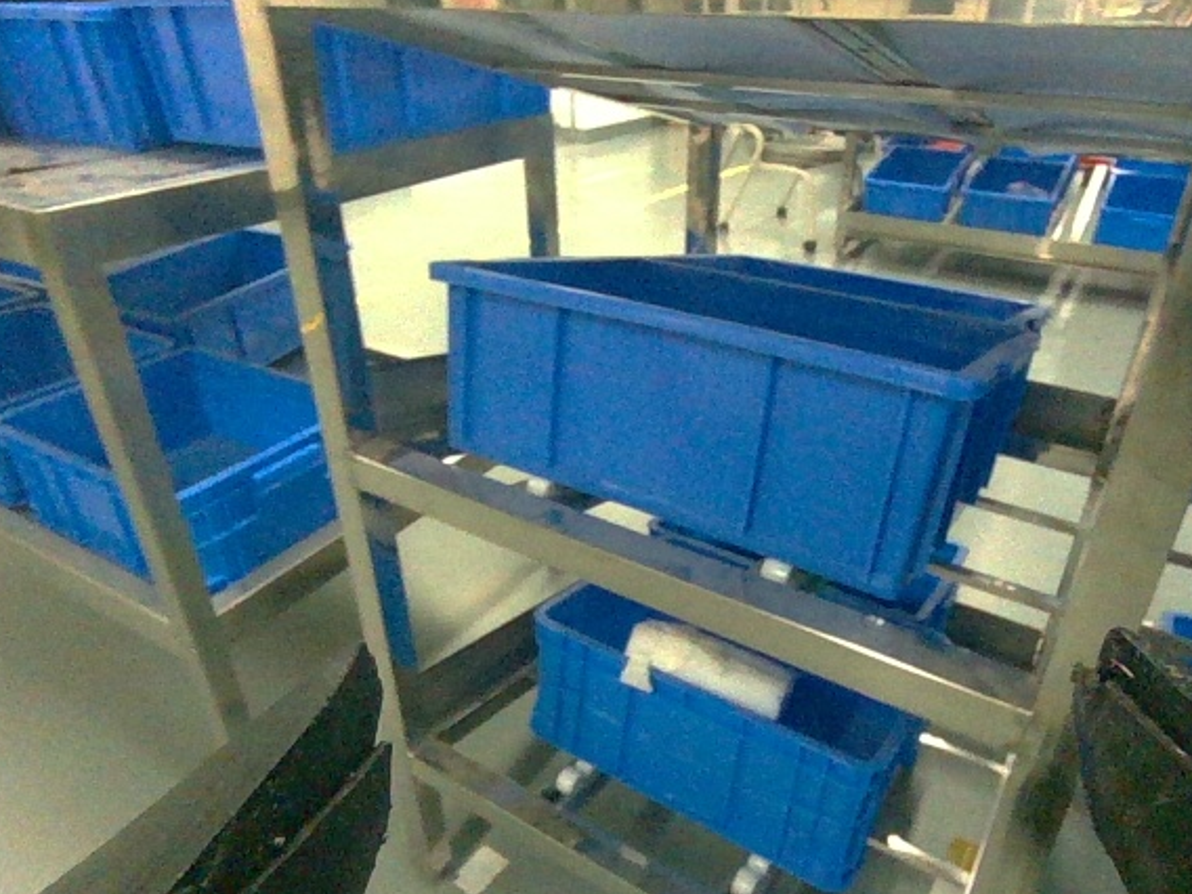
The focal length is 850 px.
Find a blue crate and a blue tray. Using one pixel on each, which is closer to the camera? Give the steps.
Blue crate: pixel (792, 788), depth: about 84.3 cm
Blue tray: pixel (785, 420), depth: about 60.6 cm
Comparison: 60.6 < 84.3
Closer: blue tray
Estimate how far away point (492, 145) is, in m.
1.225
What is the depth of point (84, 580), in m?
1.104
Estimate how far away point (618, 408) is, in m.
0.683
